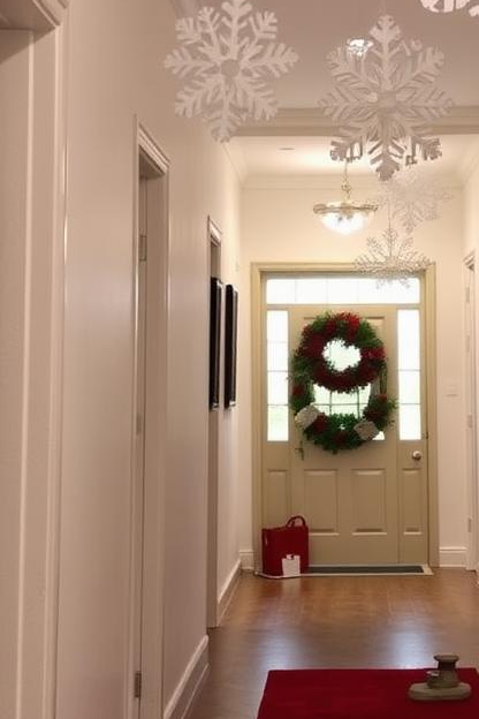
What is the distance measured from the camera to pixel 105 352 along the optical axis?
3706 millimetres

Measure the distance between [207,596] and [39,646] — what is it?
416 centimetres

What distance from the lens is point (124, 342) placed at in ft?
13.2

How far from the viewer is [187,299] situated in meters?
5.63

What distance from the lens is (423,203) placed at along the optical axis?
4165mm

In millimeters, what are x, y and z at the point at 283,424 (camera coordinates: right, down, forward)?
(355, 507, 9738)

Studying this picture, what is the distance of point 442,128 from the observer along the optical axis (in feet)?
24.7

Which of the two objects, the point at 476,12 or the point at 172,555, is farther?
the point at 172,555

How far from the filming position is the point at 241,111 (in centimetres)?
258

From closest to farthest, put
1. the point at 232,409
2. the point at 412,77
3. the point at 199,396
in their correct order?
1. the point at 412,77
2. the point at 199,396
3. the point at 232,409

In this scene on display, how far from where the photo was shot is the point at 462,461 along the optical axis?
31.3 ft

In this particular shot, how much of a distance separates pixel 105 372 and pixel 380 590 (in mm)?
5285

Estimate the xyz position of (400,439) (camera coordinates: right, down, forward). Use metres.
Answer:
(1.27, 0.63, 9.66)

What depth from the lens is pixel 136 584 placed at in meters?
4.82

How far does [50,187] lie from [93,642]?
1.36 meters

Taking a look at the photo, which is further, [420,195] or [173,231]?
[173,231]

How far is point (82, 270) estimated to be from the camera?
3.34 meters

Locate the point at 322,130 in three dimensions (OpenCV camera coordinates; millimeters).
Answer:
(508, -1395, 7439)

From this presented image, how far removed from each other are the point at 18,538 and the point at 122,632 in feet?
4.05

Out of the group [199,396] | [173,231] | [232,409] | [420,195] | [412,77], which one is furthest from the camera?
[232,409]

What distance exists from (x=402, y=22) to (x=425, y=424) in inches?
175

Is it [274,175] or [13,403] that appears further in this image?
[274,175]

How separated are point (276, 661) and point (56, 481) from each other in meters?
3.71
